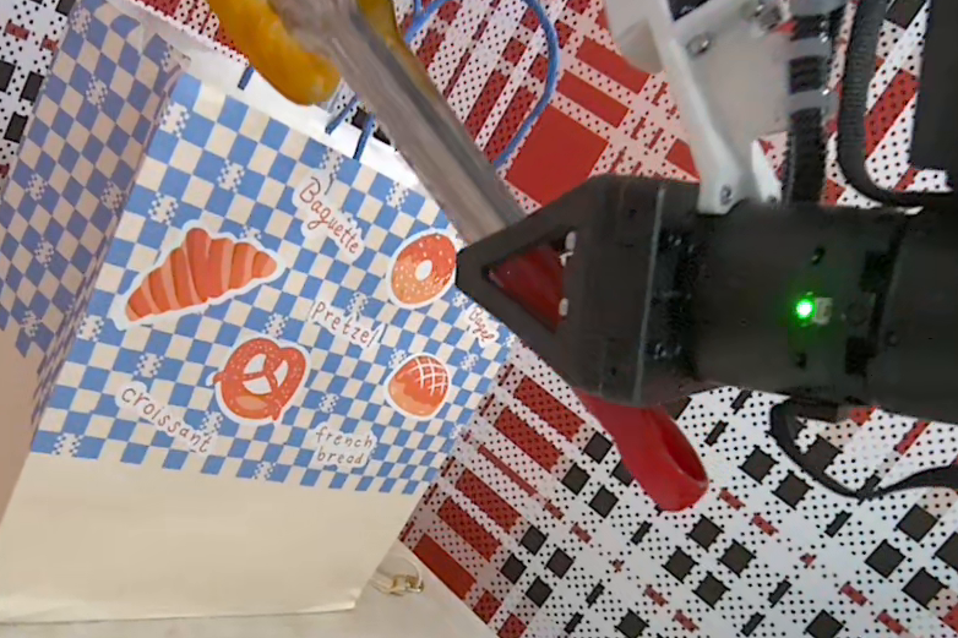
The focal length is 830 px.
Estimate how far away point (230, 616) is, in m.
0.534
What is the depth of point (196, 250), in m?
0.372
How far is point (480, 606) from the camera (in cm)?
78.3
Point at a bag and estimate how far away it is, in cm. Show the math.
Position in the image: (223, 360)
Endpoints: (115, 617), (317, 113)
Apparent size = √((317 − 115)² + (617 − 113)²) = 543 px
Physical size ≈ 28.1 cm
Depth = focal length × physical size ÷ apparent size = 830 × 28.1 ÷ 543 = 43.0 cm
